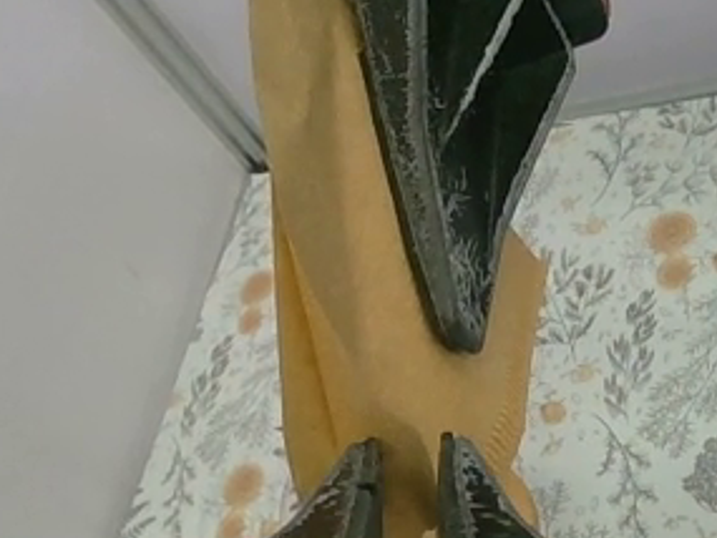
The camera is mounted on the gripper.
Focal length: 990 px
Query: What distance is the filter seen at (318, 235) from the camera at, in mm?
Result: 166 millimetres
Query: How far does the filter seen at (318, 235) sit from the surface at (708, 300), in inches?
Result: 24.2 inches
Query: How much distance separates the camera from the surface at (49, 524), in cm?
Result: 82.7 centimetres
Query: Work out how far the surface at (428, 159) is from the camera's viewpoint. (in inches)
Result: 7.0 inches
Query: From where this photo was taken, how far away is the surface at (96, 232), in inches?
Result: 36.1 inches
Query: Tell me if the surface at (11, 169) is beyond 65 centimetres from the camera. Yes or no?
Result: Yes
